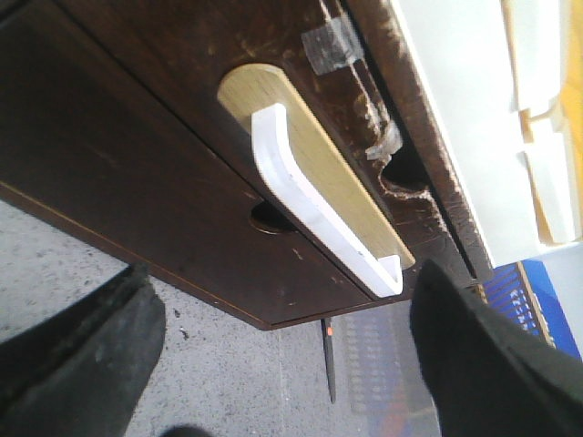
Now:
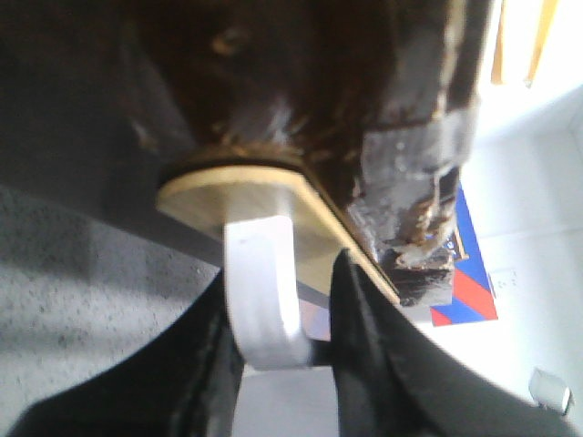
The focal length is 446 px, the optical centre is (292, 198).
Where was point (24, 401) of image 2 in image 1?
out of view
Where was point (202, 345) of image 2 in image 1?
on the gripper
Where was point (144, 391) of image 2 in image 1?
on the gripper
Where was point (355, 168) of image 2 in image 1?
on the gripper
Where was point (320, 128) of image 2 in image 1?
on the gripper
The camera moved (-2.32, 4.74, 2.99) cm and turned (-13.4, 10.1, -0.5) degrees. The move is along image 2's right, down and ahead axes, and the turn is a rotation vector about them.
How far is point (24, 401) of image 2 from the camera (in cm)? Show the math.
Same point in image 1: out of view, so can't triangulate
Depth by eye ≈ 19.1 cm
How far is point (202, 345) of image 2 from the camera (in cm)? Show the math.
Same point in image 1: it moves with the camera, so can't triangulate
Depth by eye ≈ 8.1 cm
